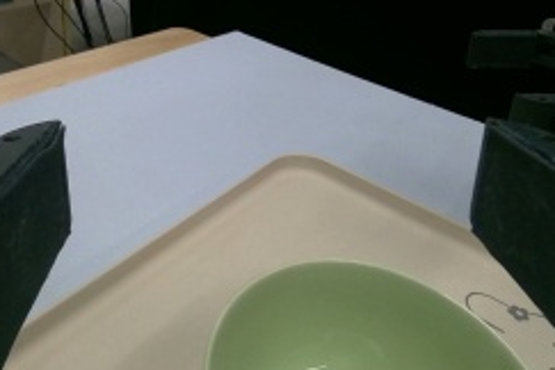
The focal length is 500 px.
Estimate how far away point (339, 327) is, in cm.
22.4
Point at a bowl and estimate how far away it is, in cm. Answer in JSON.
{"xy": [366, 332], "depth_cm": 22.2}
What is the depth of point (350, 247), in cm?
32.1
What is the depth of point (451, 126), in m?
0.487
